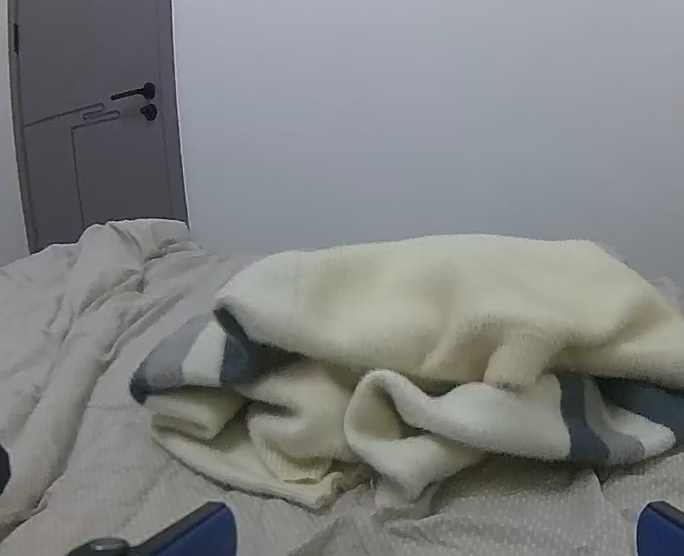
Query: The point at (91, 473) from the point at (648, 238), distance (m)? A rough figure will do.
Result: Roughly 1.24 metres.
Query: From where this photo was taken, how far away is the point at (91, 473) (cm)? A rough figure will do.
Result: The depth is 53 centimetres.
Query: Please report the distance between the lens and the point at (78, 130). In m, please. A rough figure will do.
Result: Maybe 2.01 metres.
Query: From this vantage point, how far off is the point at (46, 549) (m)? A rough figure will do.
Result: I'd say 0.43 metres.
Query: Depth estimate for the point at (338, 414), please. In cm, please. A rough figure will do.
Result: The point at (338, 414) sits about 54 centimetres away.
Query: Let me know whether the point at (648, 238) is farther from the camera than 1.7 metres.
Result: No.
